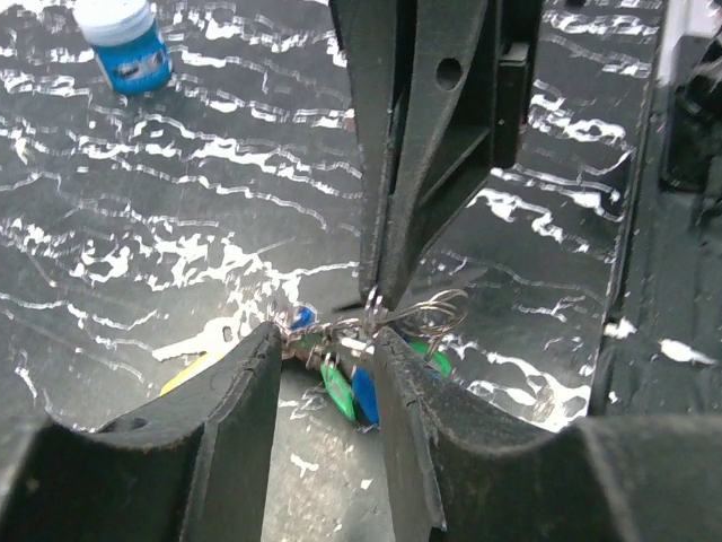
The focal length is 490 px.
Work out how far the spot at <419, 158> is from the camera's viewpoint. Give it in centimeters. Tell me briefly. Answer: The spot at <419, 158> sits about 15.9 cm away.
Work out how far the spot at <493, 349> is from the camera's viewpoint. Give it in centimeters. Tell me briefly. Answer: The spot at <493, 349> sits about 29.7 cm away.
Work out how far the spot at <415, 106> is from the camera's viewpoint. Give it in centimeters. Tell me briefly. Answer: The spot at <415, 106> sits about 15.5 cm away.
